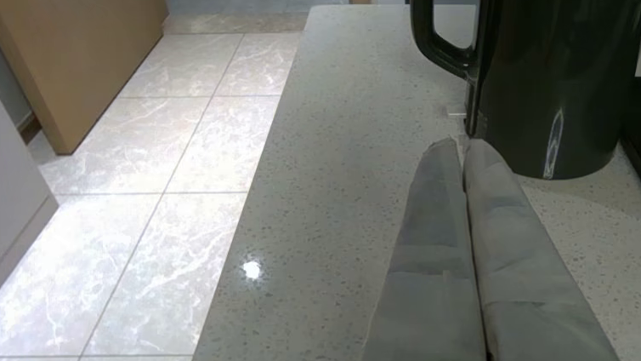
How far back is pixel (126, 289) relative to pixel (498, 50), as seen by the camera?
119.1 cm.
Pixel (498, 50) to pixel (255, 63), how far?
232.3 cm.
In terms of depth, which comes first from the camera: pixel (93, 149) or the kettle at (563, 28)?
The kettle at (563, 28).
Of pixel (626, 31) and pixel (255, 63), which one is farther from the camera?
Pixel (255, 63).
